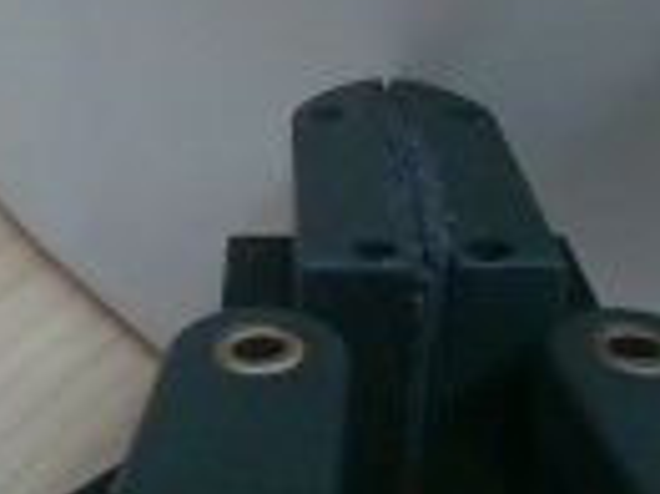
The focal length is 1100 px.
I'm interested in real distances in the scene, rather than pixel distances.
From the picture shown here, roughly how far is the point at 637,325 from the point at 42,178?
11.3cm

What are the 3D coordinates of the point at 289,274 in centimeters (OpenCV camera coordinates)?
(-0.3, 0.2, 9.0)

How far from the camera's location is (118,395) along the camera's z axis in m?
0.162

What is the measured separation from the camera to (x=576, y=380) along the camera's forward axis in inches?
2.83

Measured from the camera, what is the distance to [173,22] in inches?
4.90

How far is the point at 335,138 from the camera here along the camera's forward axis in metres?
0.093

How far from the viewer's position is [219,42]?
0.120 metres

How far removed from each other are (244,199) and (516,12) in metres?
0.052

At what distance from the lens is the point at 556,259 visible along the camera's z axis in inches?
3.08

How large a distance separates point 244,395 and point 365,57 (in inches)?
1.73

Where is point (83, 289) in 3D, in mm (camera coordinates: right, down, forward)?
(-39, 7, 174)

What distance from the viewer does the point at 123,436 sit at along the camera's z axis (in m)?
0.158

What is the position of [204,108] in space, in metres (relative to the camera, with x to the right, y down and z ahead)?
(-0.015, -0.017, 0.130)

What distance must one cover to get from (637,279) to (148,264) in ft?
0.275

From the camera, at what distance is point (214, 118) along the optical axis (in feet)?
0.422

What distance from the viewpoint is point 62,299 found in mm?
171
